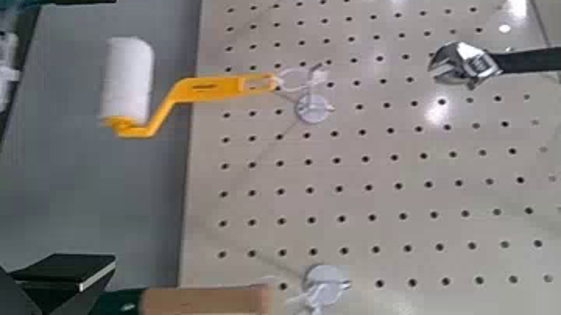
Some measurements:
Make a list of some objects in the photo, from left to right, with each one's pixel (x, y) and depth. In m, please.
1. yellow paint roller: [125, 99], 0.281 m
2. white pegboard hook: [312, 108], 0.361 m
3. white pegboard hook: [323, 284], 0.302 m

